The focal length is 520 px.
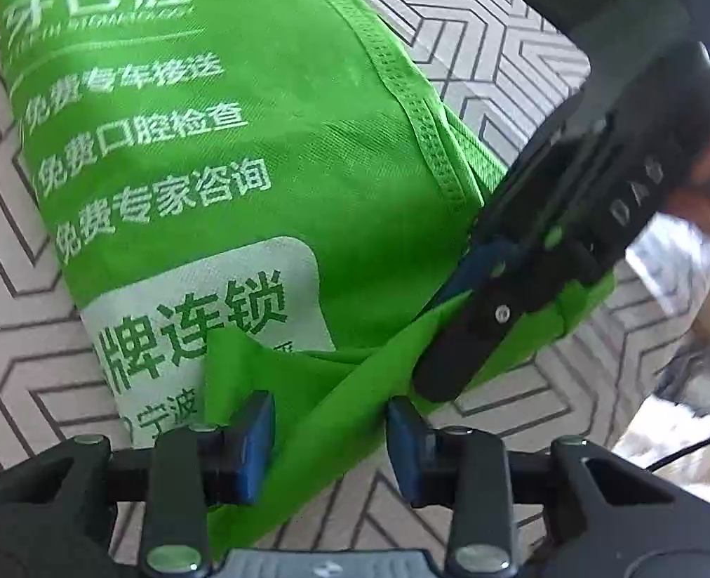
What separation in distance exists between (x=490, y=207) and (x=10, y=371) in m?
0.203

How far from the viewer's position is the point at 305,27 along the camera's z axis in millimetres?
229

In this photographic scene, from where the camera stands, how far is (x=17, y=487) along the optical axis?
0.070 meters

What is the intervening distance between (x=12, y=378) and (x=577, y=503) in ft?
0.616

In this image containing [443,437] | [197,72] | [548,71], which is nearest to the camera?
[443,437]

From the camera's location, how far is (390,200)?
21.3 cm

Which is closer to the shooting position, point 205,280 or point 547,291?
point 547,291

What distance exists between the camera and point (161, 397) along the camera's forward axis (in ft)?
0.535

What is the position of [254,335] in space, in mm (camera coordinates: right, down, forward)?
(-36, 17, 184)

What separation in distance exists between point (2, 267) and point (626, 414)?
0.965 feet

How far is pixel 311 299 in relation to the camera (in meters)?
0.196

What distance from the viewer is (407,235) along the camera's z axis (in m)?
0.215

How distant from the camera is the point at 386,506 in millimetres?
187

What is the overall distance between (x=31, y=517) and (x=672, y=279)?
1.060 ft

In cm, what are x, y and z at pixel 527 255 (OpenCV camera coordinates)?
(5.4, -1.0, 15.8)

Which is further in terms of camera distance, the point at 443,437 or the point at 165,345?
the point at 165,345

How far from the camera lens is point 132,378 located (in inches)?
6.33
